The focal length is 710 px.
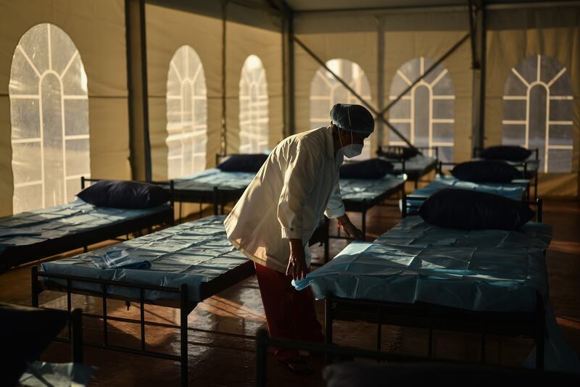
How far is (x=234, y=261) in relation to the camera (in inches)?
135

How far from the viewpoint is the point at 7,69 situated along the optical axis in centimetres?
498

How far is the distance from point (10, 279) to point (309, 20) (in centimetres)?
581

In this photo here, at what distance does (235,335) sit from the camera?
11.3 ft

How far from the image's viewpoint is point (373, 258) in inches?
128

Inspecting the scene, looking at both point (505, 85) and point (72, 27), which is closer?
point (72, 27)

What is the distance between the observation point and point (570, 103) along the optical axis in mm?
8578

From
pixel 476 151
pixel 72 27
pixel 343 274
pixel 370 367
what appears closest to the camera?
pixel 370 367

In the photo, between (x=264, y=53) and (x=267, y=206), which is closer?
(x=267, y=206)

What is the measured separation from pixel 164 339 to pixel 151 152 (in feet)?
10.8

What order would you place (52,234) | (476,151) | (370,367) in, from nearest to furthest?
(370,367) < (52,234) < (476,151)

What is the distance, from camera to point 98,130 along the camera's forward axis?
6020 mm

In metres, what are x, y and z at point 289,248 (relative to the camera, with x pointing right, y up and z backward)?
(0.00, -0.24, -3.16)

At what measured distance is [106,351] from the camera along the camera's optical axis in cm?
350

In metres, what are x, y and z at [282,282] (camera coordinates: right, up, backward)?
(-0.03, -0.40, -3.19)

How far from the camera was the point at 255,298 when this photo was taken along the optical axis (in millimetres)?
4453

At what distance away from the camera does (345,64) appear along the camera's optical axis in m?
10.5

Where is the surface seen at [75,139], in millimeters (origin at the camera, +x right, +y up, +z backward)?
(-1746, 440, -5824)

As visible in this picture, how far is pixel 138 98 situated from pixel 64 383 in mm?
4557

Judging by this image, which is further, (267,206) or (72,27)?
(72,27)

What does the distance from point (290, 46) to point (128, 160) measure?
3.77 m

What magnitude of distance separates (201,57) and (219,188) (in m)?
2.25

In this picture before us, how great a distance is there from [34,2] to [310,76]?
4798 mm
